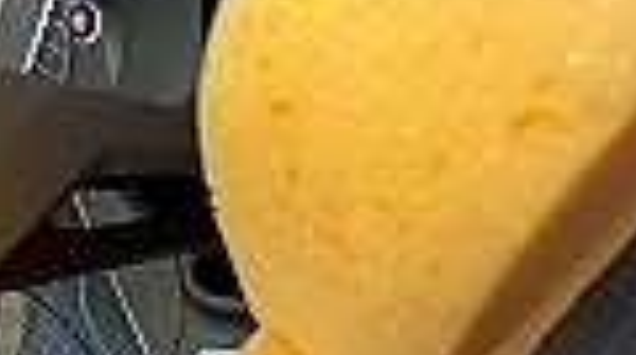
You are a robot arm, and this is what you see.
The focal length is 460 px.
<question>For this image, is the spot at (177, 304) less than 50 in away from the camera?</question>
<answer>yep</answer>
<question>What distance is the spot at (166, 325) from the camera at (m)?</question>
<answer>roughly 0.495 m</answer>
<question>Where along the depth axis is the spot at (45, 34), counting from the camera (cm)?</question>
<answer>roughly 101.9 cm</answer>
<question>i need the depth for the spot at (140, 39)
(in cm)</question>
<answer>roughly 56.8 cm</answer>
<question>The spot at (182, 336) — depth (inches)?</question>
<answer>roughly 19.1 in</answer>
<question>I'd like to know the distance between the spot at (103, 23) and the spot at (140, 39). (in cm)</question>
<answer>roughly 6.7 cm</answer>
